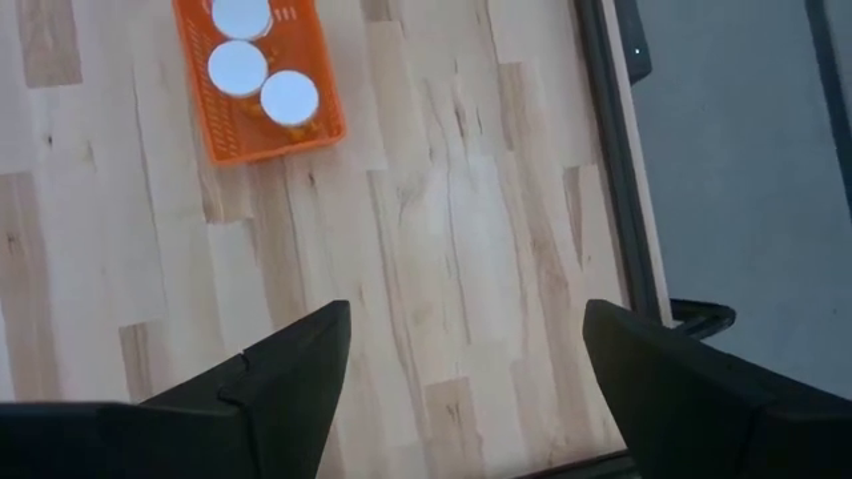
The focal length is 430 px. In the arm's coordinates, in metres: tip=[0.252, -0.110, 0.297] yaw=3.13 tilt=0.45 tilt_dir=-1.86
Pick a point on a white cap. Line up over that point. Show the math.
White cap: pixel (288, 93)
Spot straight below the gripper: (395, 284)
Error right in the image: about -0.093 m
Error up in the image: about 0.154 m
Image right, in the arm's axes = (cos(yaw), sin(yaw)) = (cos(3.13), sin(3.13)) = (-1.000, 0.012)
Image up, in the arm's axes = (-sin(yaw), cos(yaw)) = (-0.012, -1.000)
Move = error right * image right + error up * image up = -0.093 * (-1.000, 0.012) + 0.154 * (-0.012, -1.000) = (0.091, -0.155) m
New position = tip + move = (0.252, -0.110) + (0.091, -0.155) = (0.343, -0.265) m
Length of the move = sqrt(0.091^2 + (-0.155)^2) = 0.180 m
Lined up already (within 0.02 m)? 0.180 >= 0.02, so no
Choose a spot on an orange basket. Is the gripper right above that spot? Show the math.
Orange basket: pixel (241, 139)
Spot straight below the gripper: (395, 284)
Error right in the image: about -0.147 m
Error up in the image: about 0.135 m
Image right, in the arm's axes = (cos(yaw), sin(yaw)) = (cos(3.13), sin(3.13)) = (-1.000, 0.012)
Image up, in the arm's axes = (-sin(yaw), cos(yaw)) = (-0.012, -1.000)
Move = error right * image right + error up * image up = -0.147 * (-1.000, 0.012) + 0.135 * (-0.012, -1.000) = (0.145, -0.137) m
New position = tip + move = (0.252, -0.110) + (0.145, -0.137) = (0.397, -0.247) m
Length of the move = sqrt(0.145^2 + (-0.137)^2) = 0.199 m
Lined up (within 0.02 m)? 0.199 >= 0.02, so no
